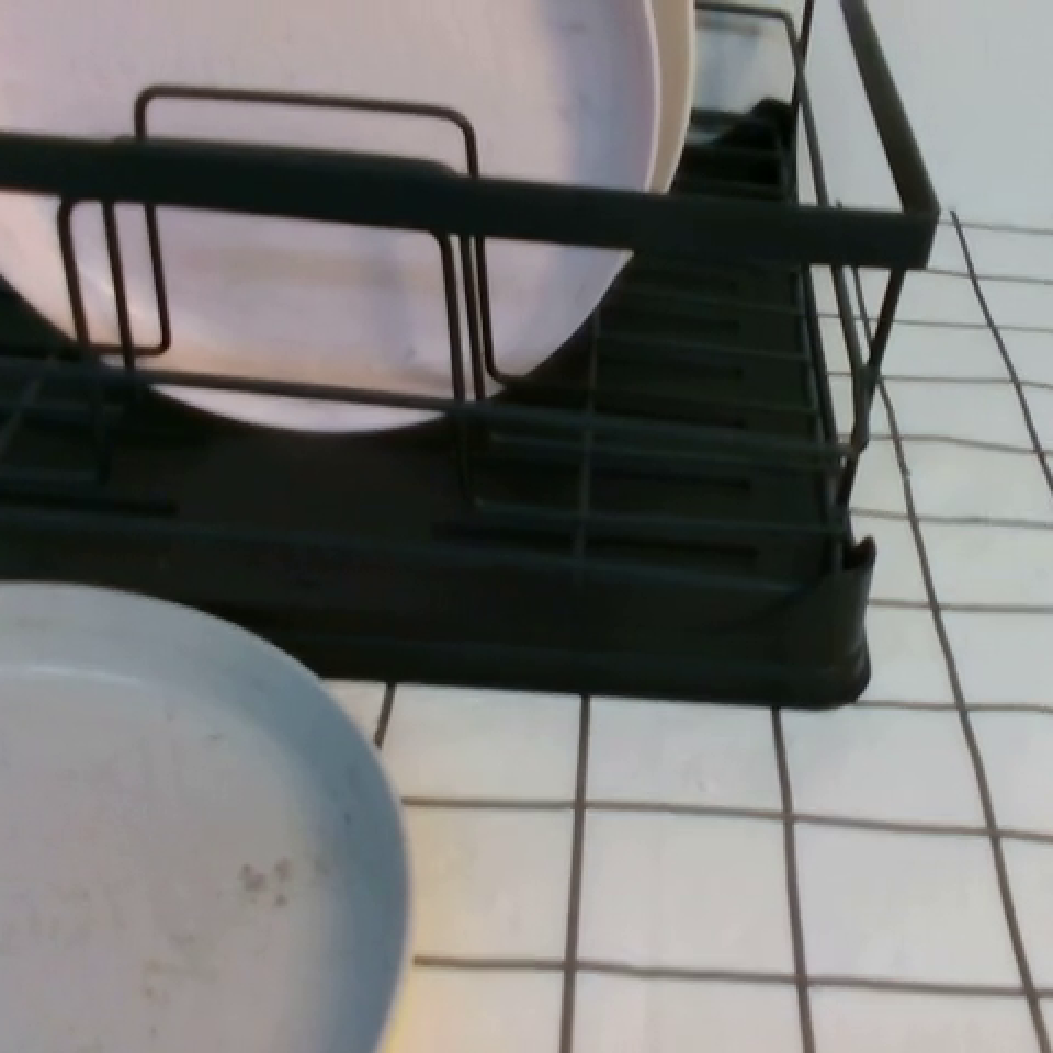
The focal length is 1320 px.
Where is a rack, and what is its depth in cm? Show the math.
Position in the image: (630, 573)
Edge pixels: (456, 112), (456, 681)
Size in pixels = 681 − 112 = 569 px
Actual size ≈ 16.1 cm
Depth = focal length × actual size ÷ size in pixels = 1320 × 16.1 ÷ 569 = 37.3 cm
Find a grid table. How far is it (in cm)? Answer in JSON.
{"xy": [1029, 573], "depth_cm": 42.1}
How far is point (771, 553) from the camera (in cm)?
38.3
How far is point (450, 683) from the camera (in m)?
0.355
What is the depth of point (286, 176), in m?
0.279
